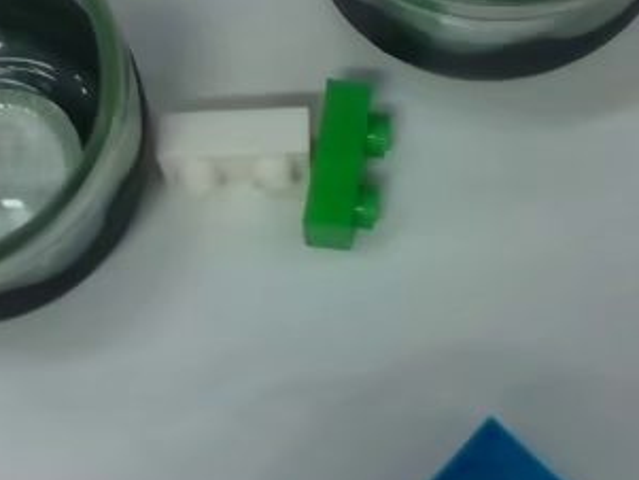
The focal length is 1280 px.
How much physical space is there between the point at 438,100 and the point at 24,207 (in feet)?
0.297

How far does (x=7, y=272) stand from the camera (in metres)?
0.226

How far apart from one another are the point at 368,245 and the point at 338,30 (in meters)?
0.049

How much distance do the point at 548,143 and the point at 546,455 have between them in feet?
0.207

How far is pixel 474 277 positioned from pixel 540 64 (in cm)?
4.4

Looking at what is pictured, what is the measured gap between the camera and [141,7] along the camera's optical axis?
0.925 ft

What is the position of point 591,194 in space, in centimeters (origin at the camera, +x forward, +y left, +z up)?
(26.4, -5.4, 0.9)

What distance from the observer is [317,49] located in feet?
0.908

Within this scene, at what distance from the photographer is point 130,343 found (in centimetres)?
26.0

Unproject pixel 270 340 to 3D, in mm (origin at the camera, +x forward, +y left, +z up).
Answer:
(259, 10, -20)

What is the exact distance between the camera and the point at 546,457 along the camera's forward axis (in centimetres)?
25.0

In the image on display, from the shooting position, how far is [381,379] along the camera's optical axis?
0.837 feet

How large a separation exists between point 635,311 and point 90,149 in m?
0.110

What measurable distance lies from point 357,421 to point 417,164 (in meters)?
0.054

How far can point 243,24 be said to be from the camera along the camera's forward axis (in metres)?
0.279

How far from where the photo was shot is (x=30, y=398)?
258 mm

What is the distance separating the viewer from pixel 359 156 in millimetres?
254

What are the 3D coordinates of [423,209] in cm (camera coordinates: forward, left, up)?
(26.5, -2.1, 0.6)

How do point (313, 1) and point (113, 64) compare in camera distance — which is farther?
point (313, 1)
